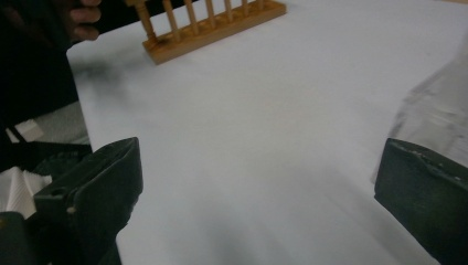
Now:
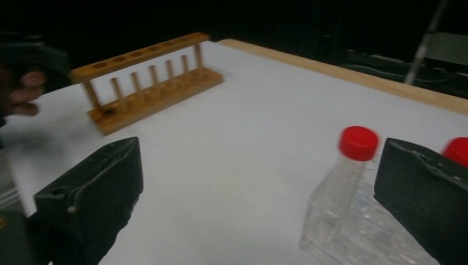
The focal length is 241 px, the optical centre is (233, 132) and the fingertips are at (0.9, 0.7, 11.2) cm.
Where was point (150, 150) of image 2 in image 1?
[202, 81]
